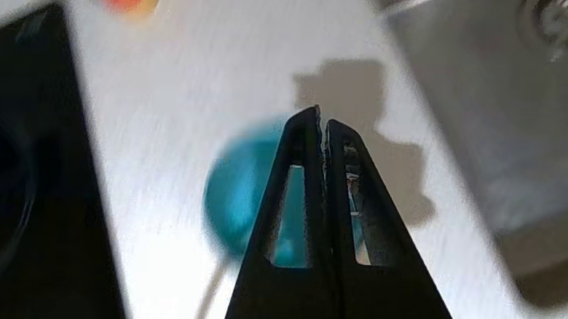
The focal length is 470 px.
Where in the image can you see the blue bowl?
(242, 200)

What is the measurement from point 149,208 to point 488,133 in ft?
1.360

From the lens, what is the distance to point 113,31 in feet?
1.591

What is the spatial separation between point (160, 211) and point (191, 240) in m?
0.039

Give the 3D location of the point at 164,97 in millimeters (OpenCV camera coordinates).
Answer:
(-114, -59, 444)

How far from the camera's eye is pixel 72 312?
399 mm

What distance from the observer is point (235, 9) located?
0.466 metres

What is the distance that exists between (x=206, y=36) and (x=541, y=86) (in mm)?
415

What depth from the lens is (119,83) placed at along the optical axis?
0.461 m

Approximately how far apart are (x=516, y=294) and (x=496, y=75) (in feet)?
1.153

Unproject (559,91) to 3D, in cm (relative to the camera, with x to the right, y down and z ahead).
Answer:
(33.6, -8.4, 58.0)

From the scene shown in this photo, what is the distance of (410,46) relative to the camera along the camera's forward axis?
63.4 centimetres

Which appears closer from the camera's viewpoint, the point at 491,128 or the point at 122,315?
the point at 122,315

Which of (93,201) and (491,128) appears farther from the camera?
(491,128)

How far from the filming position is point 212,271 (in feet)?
1.275

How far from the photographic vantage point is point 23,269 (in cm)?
42.0

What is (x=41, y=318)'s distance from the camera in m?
0.403
